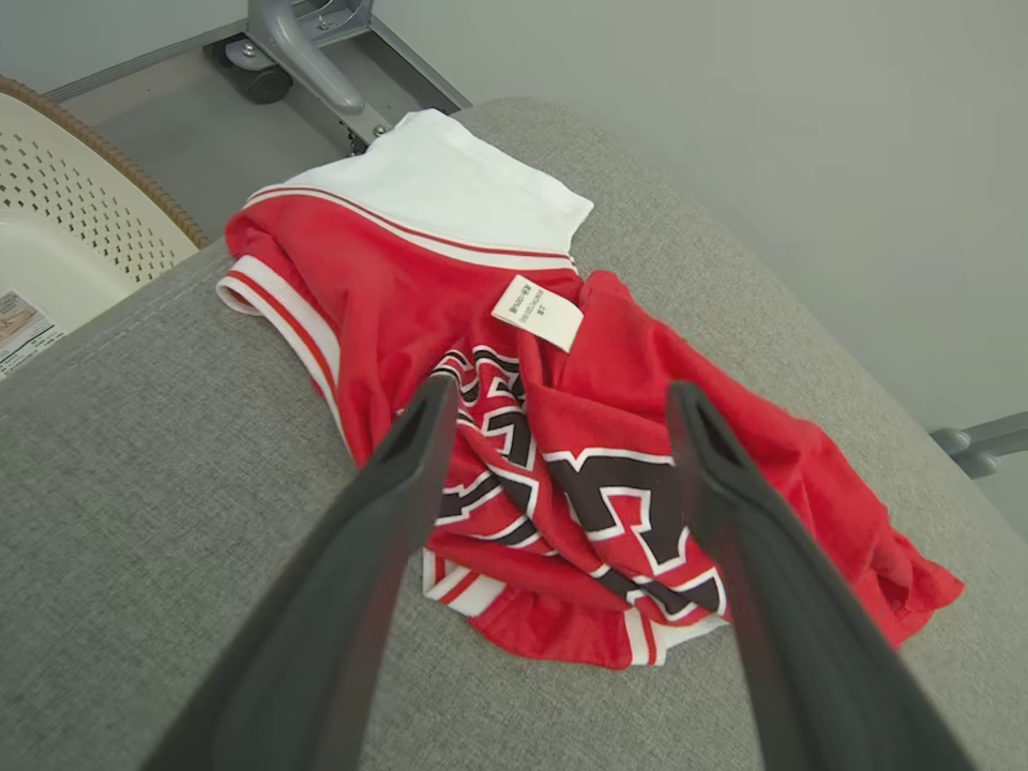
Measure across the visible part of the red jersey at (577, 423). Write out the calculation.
Actual span ≈ 11.9 cm
Edge pixels: (423, 580), (670, 329)
Span in pixels = √((670 − 423)² + (580 − 329)²) = 352 px
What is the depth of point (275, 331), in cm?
18.3
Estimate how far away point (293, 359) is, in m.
0.18
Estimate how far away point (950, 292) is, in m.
0.51
